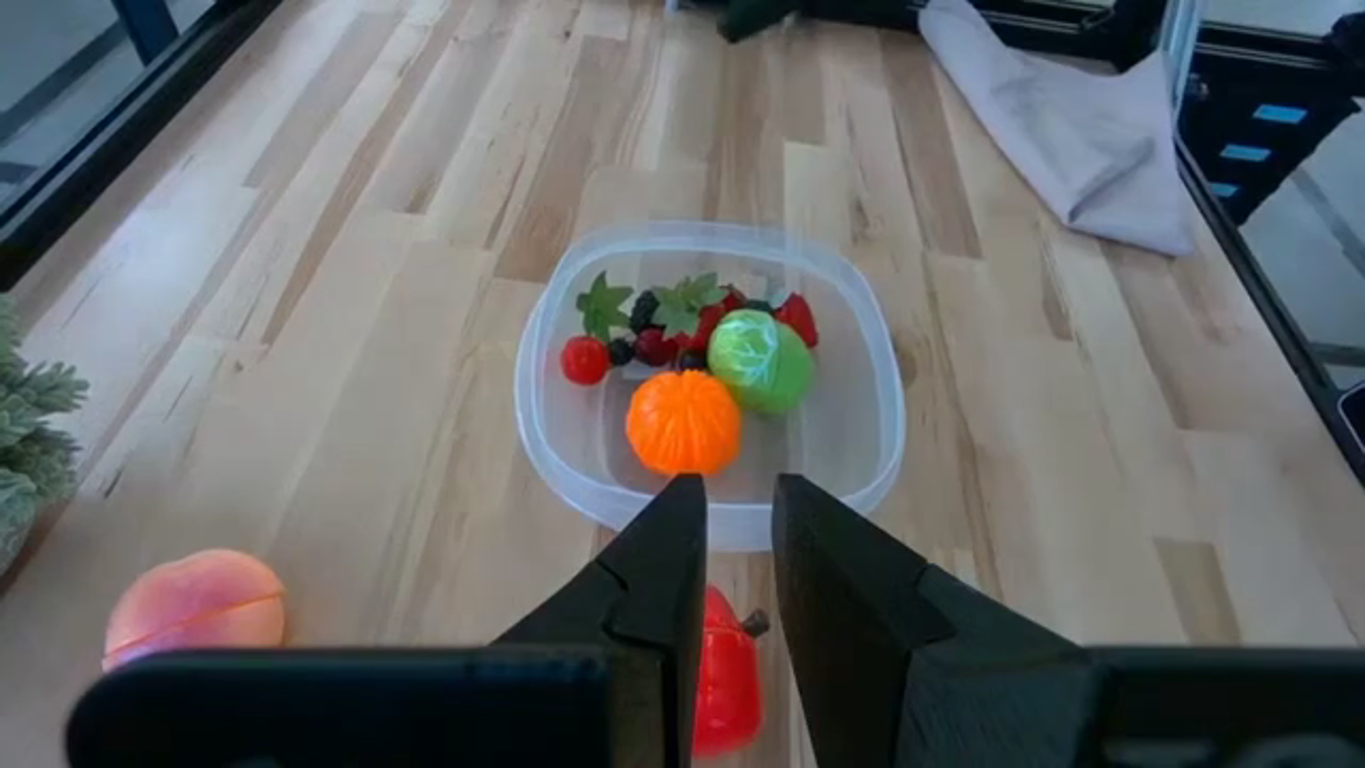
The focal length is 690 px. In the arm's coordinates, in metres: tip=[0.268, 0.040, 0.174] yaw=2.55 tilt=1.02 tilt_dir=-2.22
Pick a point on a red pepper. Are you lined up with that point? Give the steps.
Red pepper: pixel (721, 662)
Going straight down, the gripper lands at: (667, 757)
Offset right in the picture ≈ 0.016 m
Offset up in the picture ≈ 0.023 m
Picture right, in the arm's axes = (cos(yaw), sin(yaw)) = (cos(2.55), sin(2.55)) = (-0.830, 0.558)
Picture up, in the arm's axes = (-sin(yaw), cos(yaw)) = (-0.558, -0.830)
Move = offset right × picture right + offset up × picture up = 0.016 × (-0.830, 0.558) + 0.023 × (-0.558, -0.830) = (-0.026, -0.010) m
New position = tip + move = (0.268, 0.040) + (-0.026, -0.010) = (0.242, 0.030) m
Distance to move = √((-0.026)² + (-0.010)²) = 0.028 m
Lined up (within 0.02 m)? 0.028 ≥ 0.02, so no
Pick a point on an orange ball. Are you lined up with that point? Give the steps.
Orange ball: pixel (683, 423)
Going straight down, the gripper lands at: (667, 757)
Offset right in the picture ≈ 0.001 m
Offset up in the picture ≈ 0.125 m
Picture right, in the arm's axes = (cos(yaw), sin(yaw)) = (cos(2.55), sin(2.55)) = (-0.830, 0.558)
Picture up, in the arm's axes = (-sin(yaw), cos(yaw)) = (-0.558, -0.830)
Move = offset right × picture right + offset up × picture up = 0.001 × (-0.830, 0.558) + 0.125 × (-0.558, -0.830) = (-0.071, -0.103) m
New position = tip + move = (0.268, 0.040) + (-0.071, -0.103) = (0.197, -0.063) m
Distance to move = √((-0.071)² + (-0.103)²) = 0.125 m
Lined up (within 0.02 m)? 0.125 ≥ 0.02, so no
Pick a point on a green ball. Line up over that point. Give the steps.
Green ball: pixel (762, 357)
Going straight down, the gripper lands at: (667, 757)
Offset right in the picture ≈ 0.036 m
Offset up in the picture ≈ 0.157 m
Picture right, in the arm's axes = (cos(yaw), sin(yaw)) = (cos(2.55), sin(2.55)) = (-0.830, 0.558)
Picture up, in the arm's axes = (-sin(yaw), cos(yaw)) = (-0.558, -0.830)
Move = offset right × picture right + offset up × picture up = 0.036 × (-0.830, 0.558) + 0.157 × (-0.558, -0.830) = (-0.117, -0.110) m
New position = tip + move = (0.268, 0.040) + (-0.117, -0.110) = (0.151, -0.070) m
Distance to move = √((-0.117)² + (-0.110)²) = 0.161 m
Lined up to begin with (within 0.02 m)? 0.161 ≥ 0.02, so no
